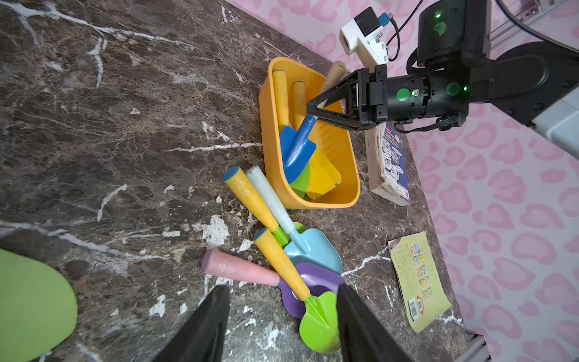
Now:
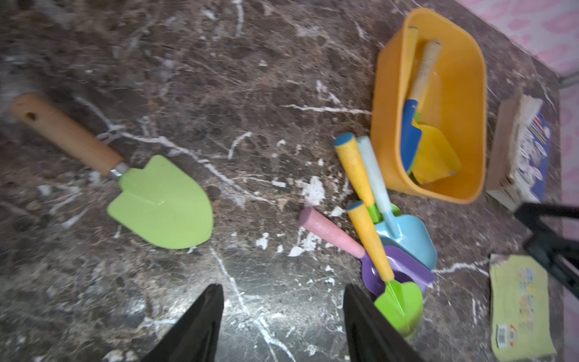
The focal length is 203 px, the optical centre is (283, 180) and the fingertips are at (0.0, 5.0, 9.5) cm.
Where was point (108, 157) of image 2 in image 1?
out of view
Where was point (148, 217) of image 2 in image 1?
out of view
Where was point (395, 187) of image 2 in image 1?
[294, 206]
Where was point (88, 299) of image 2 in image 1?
out of view
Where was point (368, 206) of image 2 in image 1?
[273, 230]
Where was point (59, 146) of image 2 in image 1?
out of view
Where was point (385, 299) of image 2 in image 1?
[308, 318]
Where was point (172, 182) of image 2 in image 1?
out of view
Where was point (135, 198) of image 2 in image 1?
out of view
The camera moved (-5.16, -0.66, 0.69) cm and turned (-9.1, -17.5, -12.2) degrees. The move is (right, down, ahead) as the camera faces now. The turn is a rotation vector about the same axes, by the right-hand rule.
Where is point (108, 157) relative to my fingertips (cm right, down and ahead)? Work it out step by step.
Same point in image 1: out of view, so can't triangulate
Depth by eye ≈ 19.1 cm
Right of the camera ≈ -16.4 cm
Down from the camera ≈ -2.0 cm
From the fingertips = (right, down, depth) − fingertips = (-16.4, -2.0, 19.1) − (0.0, 5.0, 9.5) = (-16.4, -7.0, 9.6) cm
Would the fingertips close on that exact spot? no
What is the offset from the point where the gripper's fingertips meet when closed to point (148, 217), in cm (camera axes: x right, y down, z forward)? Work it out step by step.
Same point in image 1: out of view, so can't triangulate
Depth by eye ≈ 20.9 cm
Right of the camera ≈ -13.9 cm
Down from the camera ≈ 3.6 cm
From the fingertips = (right, down, depth) − fingertips = (-13.9, 3.6, 20.9) − (0.0, 5.0, 9.5) = (-13.9, -1.4, 11.4) cm
Would the fingertips close on that exact spot? no
